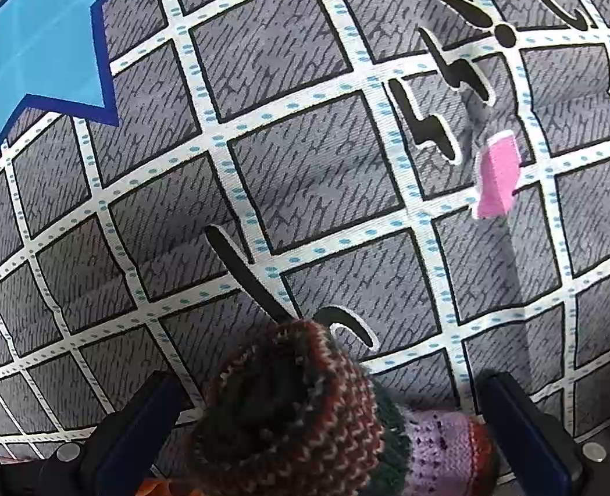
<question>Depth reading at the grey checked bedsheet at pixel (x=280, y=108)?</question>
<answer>I'd estimate 3.5 inches.</answer>
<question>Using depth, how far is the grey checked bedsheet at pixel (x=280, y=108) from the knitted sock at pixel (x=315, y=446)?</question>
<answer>Just about 3.2 inches.</answer>
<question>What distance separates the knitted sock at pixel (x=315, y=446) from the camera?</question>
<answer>Close to 2.5 inches.</answer>
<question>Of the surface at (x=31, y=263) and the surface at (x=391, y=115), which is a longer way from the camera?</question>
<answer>Looks like the surface at (x=31, y=263).</answer>
